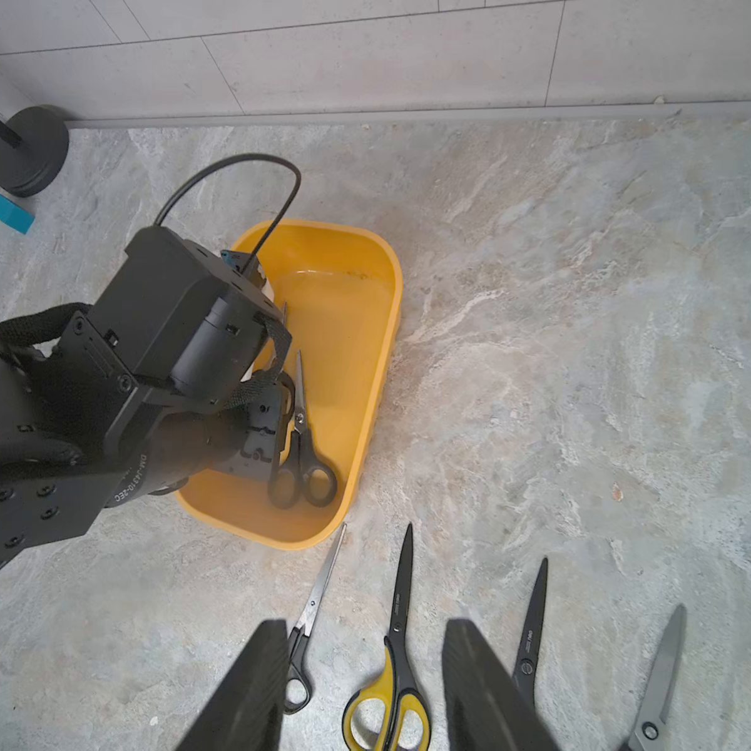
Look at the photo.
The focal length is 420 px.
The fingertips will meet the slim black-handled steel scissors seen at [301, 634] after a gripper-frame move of 2.2 inches left, 9.9 inches down and 7.2 inches forward.
